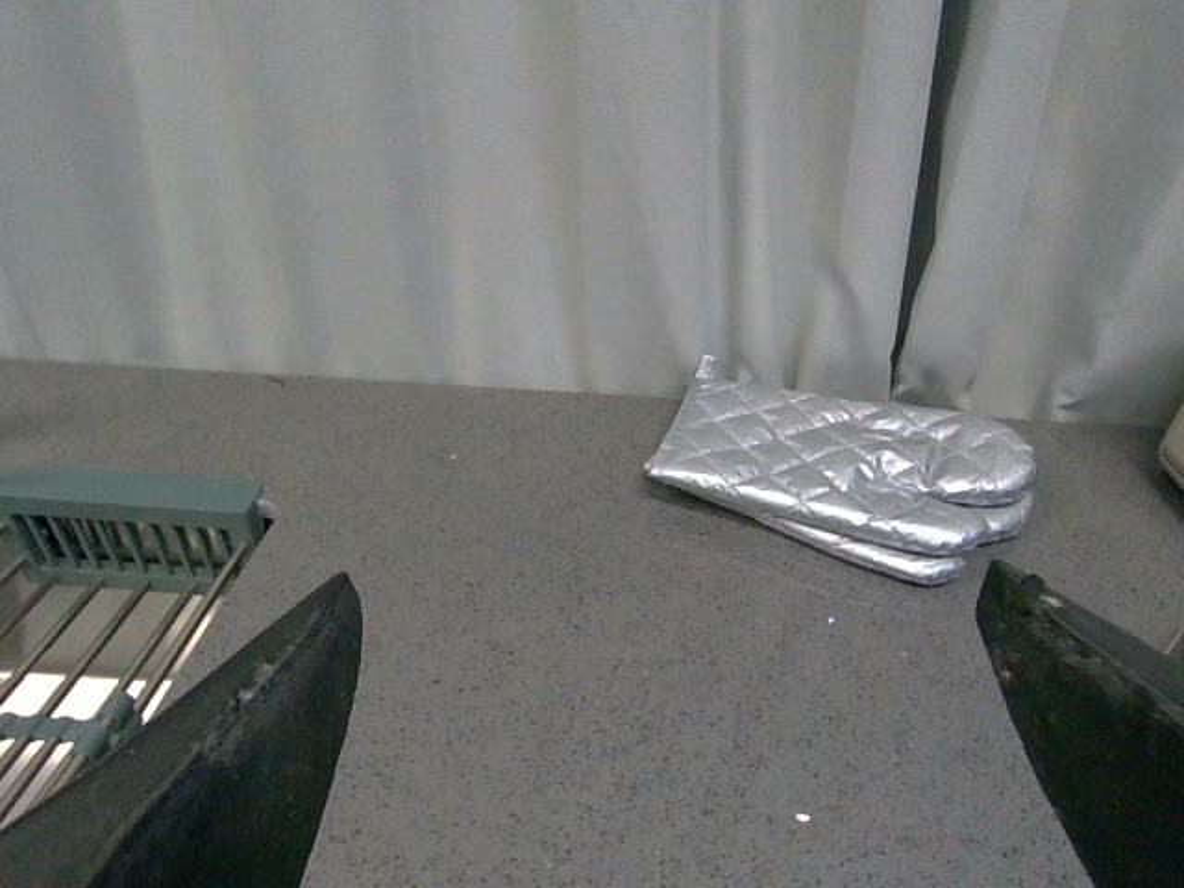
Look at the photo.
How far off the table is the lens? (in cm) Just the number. 32.8
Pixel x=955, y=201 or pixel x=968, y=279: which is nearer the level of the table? pixel x=968, y=279
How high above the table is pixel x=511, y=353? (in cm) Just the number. 3.4
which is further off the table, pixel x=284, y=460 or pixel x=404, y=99 pixel x=404, y=99
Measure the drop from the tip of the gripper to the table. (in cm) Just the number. 25.5
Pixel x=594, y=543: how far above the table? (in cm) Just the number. 0.0
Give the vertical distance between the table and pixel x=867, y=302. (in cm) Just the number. 10.5
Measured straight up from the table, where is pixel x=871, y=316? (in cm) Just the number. 9.3
